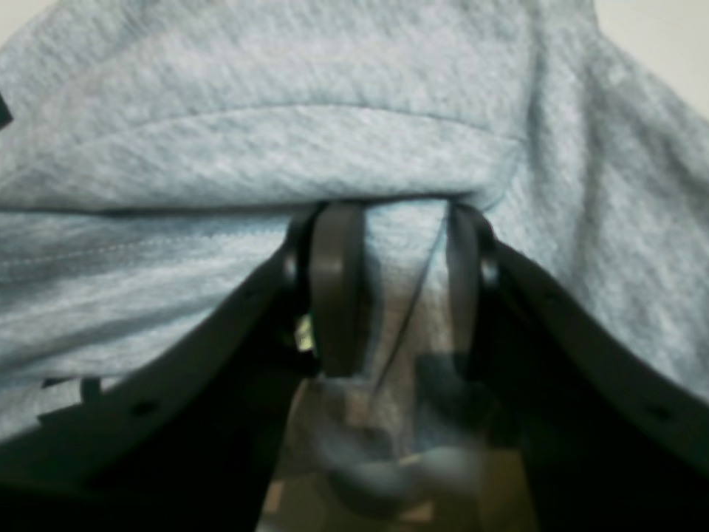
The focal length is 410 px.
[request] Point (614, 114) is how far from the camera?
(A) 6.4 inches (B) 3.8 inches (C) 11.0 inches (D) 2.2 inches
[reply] B
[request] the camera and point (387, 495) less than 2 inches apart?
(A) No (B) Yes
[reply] A
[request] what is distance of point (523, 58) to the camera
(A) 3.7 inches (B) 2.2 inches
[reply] A
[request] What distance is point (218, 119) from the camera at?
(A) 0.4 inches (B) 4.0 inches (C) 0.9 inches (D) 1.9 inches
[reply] B
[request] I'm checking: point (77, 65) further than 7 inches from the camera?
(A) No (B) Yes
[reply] A
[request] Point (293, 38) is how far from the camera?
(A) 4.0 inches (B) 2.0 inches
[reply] A
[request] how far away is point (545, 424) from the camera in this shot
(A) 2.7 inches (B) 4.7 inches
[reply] A
